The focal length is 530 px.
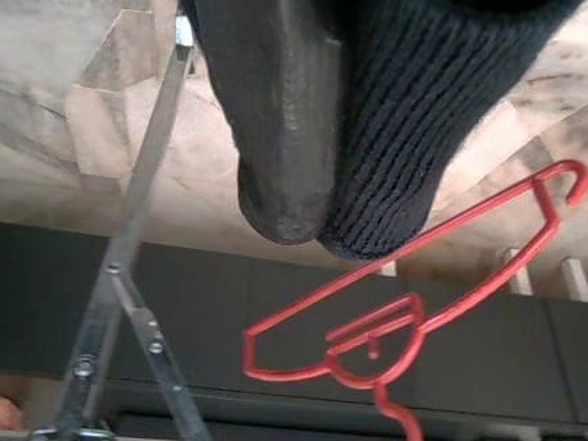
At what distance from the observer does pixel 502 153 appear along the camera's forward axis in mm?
1219

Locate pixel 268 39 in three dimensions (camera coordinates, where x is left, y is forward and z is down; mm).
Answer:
(4, 86, -29)

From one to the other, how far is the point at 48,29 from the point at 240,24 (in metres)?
1.076

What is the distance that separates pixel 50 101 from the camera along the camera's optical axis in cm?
114.2

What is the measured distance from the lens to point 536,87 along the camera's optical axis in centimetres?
106.8

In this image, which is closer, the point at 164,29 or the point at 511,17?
the point at 511,17

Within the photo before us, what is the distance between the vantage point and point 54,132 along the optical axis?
3.979ft

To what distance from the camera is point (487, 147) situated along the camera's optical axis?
47.47 inches

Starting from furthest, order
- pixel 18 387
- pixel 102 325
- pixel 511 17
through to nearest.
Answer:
pixel 18 387 > pixel 102 325 > pixel 511 17

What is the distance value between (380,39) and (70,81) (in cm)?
114.2

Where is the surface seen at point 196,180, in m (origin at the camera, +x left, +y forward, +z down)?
(0.240, 1.320, -0.097)

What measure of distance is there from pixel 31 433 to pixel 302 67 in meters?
0.347

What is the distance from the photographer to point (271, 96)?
9.5 cm

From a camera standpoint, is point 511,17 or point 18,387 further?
point 18,387

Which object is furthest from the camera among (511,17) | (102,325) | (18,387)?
(18,387)

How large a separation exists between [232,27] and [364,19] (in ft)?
0.070

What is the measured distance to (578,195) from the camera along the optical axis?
0.407 m

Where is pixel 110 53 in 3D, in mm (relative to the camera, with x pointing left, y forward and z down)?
(354, 1045, -319)

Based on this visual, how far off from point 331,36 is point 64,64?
1118mm

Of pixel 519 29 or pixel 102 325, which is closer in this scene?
pixel 519 29

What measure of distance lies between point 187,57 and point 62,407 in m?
0.444

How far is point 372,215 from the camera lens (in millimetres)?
86

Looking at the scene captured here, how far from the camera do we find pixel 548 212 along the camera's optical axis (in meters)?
0.375
